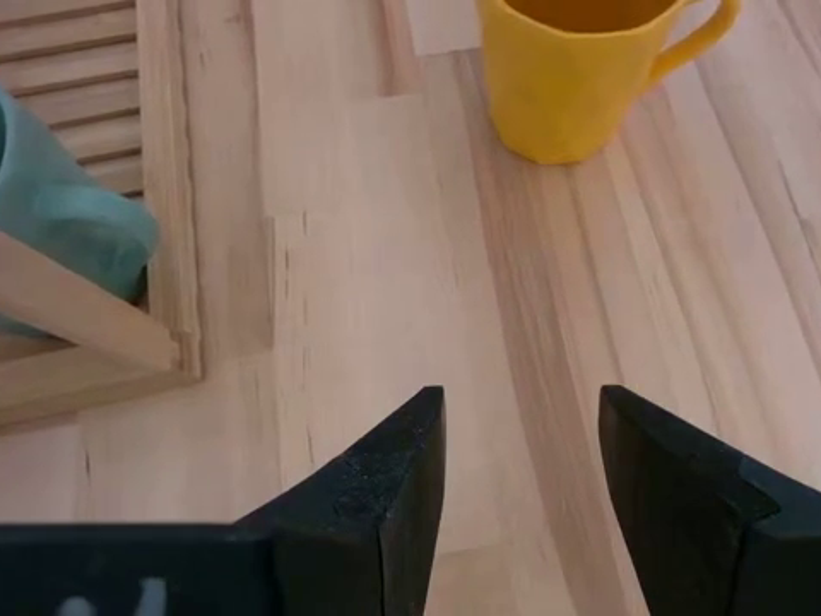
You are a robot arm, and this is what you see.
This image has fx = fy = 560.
Operator: Along the gripper frame's vertical axis, how far is the green mug near (11, 177) from where the gripper points?
Robot: up by 33 mm
Operator: The green mug near (11, 177): how far in front of the fingers, along the direction the hand points?
Robot: 91 mm
Operator: Estimate the camera's range to the handle near (714, 28).
Robot: 254 mm
Operator: sideways move needed to align with the green mug near (11, 177)?
Robot: left by 166 mm
Operator: Where is the handle near (714, 28) left-right relative to the gripper fingers, and how far?
Robot: right by 99 mm
Operator: what's the side-to-side gap from the fingers to the yellow-rimmed mug near (573, 57)
Robot: right by 28 mm
Operator: Should the arm shift up or down, in the image from its camera, to be aimed at the yellow-rimmed mug near (573, 57)?
Robot: up
Operator: How far in front of the tool tip does the yellow-rimmed mug near (573, 57) sit along the tool axis, ignoring sideways offset?
Robot: 144 mm
